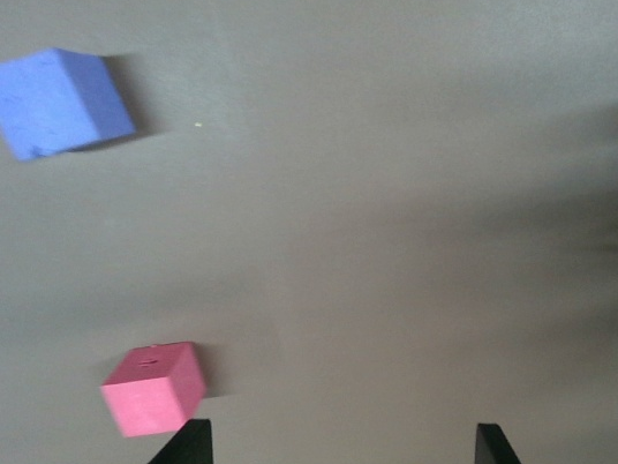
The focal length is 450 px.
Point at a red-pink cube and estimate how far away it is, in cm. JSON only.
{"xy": [155, 388], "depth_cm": 39.3}
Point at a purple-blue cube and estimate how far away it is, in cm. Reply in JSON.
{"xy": [58, 103], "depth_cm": 30.0}
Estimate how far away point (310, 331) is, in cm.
44.5
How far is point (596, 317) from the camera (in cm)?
45.6
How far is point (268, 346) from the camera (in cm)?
44.9
